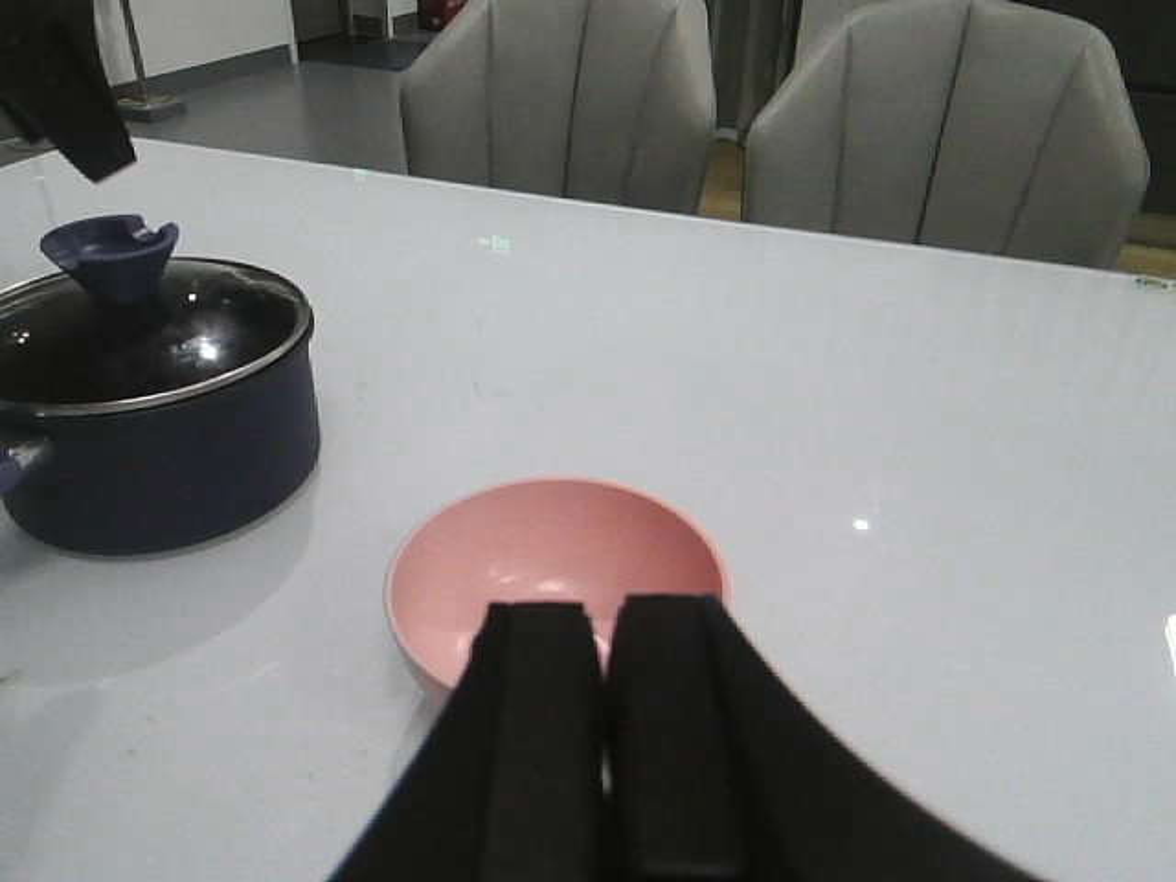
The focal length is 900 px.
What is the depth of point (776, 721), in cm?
8.7
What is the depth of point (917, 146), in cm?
122.6
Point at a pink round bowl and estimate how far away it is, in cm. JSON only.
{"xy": [594, 542], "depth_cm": 41.7}
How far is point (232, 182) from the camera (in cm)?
95.3
